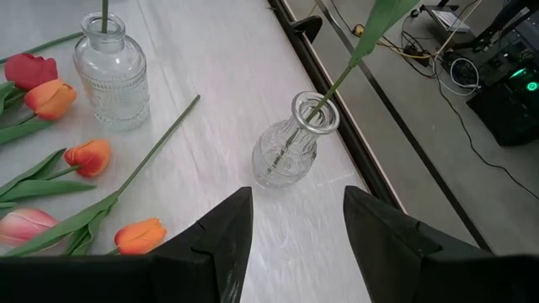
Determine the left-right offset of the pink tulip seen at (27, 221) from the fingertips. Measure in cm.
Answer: 22.0 cm left
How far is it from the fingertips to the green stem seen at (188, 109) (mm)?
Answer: 300 mm
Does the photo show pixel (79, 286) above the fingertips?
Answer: No
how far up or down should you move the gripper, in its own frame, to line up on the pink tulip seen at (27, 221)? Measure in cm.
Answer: 8.0 cm down
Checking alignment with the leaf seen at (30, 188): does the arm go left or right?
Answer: Left
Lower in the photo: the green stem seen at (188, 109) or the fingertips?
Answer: The fingertips
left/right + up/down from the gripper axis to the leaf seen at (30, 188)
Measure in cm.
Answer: 24.1 cm left and 6.6 cm down
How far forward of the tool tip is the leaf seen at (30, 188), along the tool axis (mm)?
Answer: 132 mm
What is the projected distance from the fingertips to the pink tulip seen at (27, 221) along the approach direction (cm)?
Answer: 9.9 cm
